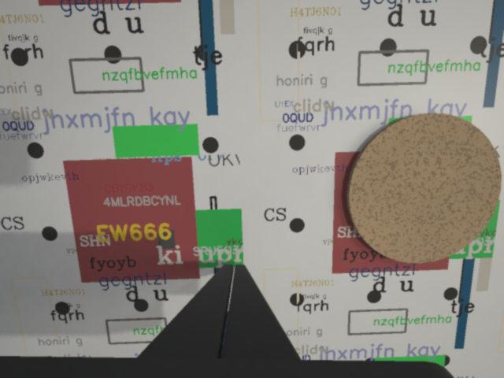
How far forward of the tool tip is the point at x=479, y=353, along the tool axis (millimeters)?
12 mm.
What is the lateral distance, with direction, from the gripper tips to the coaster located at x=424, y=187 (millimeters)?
Right: 109 mm.
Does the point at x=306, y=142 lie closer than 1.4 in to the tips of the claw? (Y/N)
N.
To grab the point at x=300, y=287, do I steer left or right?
Right.
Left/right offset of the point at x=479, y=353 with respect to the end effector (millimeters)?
Right: 162 mm.
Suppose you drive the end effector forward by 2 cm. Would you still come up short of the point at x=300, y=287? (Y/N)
N.
